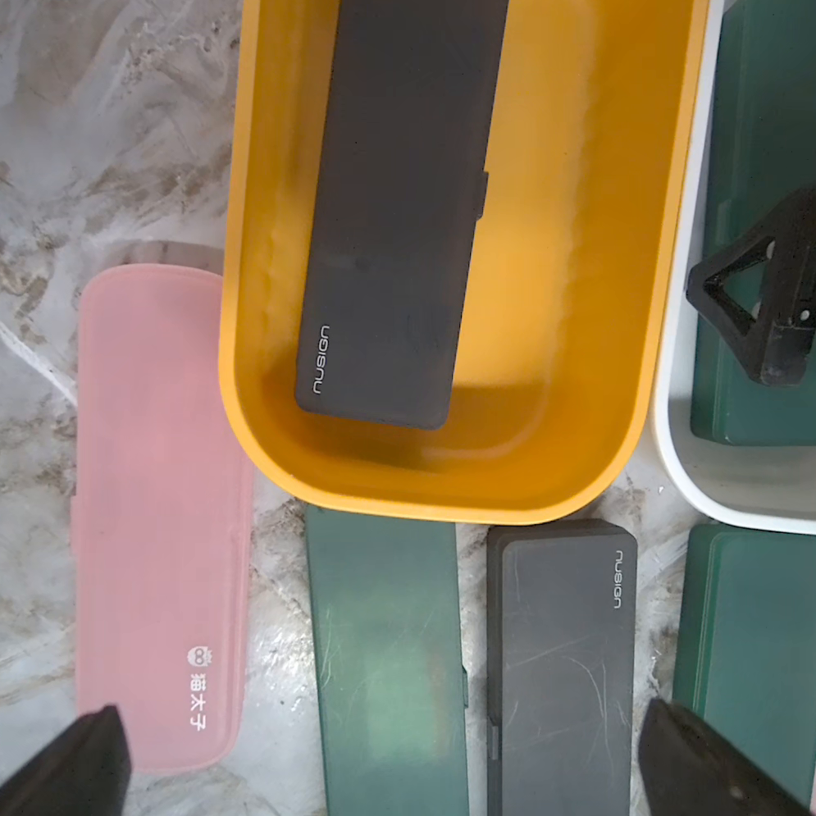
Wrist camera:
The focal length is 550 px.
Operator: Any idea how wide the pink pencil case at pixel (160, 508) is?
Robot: about 0.078 m
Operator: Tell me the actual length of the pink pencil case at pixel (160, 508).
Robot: about 0.215 m
